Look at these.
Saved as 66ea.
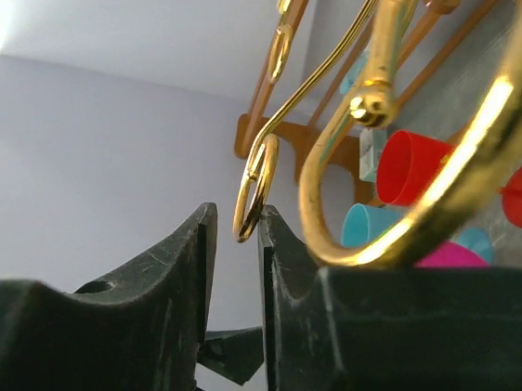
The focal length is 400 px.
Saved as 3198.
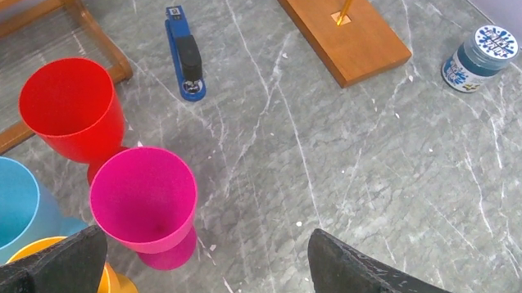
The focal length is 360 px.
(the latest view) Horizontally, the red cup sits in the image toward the left.
